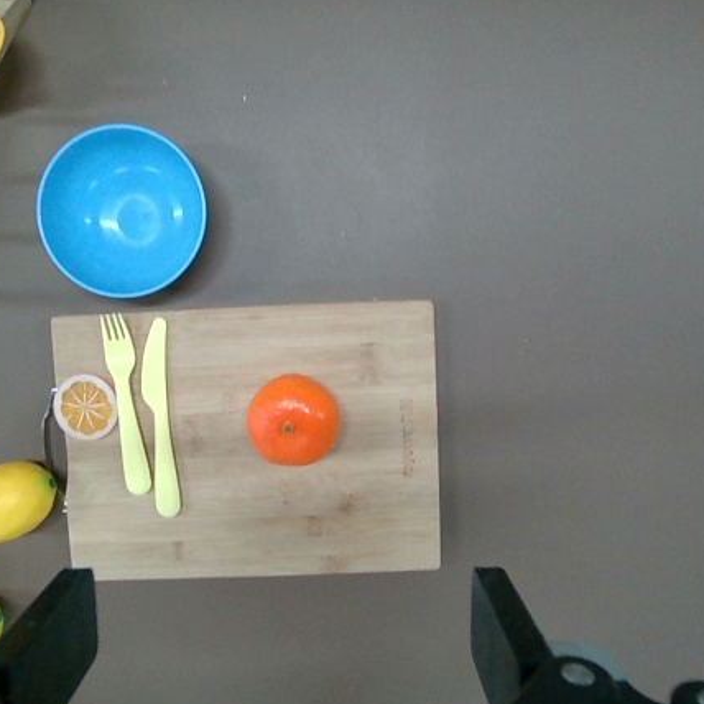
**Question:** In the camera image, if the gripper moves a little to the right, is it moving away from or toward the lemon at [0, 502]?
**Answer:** away from

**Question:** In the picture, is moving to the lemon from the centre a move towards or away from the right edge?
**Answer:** away from

